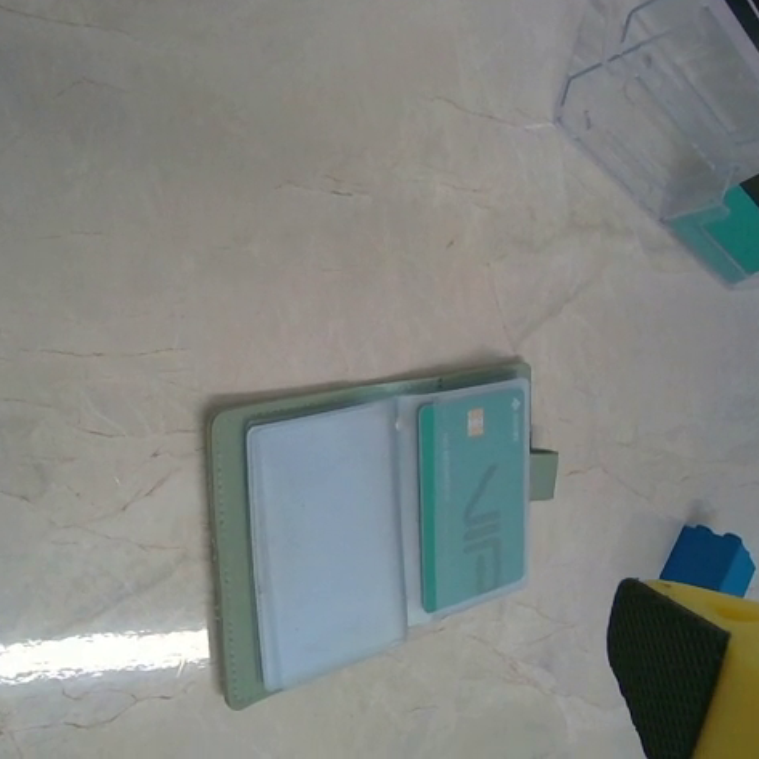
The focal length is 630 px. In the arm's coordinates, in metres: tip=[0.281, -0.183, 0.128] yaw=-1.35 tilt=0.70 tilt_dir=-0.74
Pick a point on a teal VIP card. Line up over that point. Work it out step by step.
Teal VIP card: at (474, 437)
Where the gripper would land: (82, 475)
Offset right in the picture ≈ 0.149 m
Offset up in the picture ≈ -0.002 m
Picture right, in the arm's axes = (cos(yaw), sin(yaw)) = (cos(-1.35), sin(-1.35)) = (0.219, -0.976)
Picture up, in the arm's axes = (-sin(yaw), cos(yaw)) = (0.976, 0.219)
Move = offset right × picture right + offset up × picture up = 0.149 × (0.219, -0.976) + (-0.002) × (0.976, 0.219) = (0.031, -0.146) m
New position = tip + move = (0.281, -0.183) + (0.031, -0.146) = (0.312, -0.329) m
Distance to move = √(0.031² + (-0.146)²) = 0.149 m
Lined up before moving (within 0.02 m)? 0.149 ≥ 0.02, so no
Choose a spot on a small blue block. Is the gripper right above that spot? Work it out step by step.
Small blue block: at (706, 559)
Where the gripper would land: (82, 475)
Offset right in the picture ≈ 0.347 m
Offset up in the picture ≈ -0.094 m
Picture right, in the arm's axes = (cos(yaw), sin(yaw)) = (cos(-1.35), sin(-1.35)) = (0.219, -0.976)
Picture up, in the arm's axes = (-sin(yaw), cos(yaw)) = (0.976, 0.219)
Move = offset right × picture right + offset up × picture up = 0.347 × (0.219, -0.976) + (-0.094) × (0.976, 0.219) = (-0.016, -0.359) m
New position = tip + move = (0.281, -0.183) + (-0.016, -0.359) = (0.265, -0.542) m
Distance to move = √((-0.016)² + (-0.359)²) = 0.359 m
Lined up (within 0.02 m)? 0.359 ≥ 0.02, so no
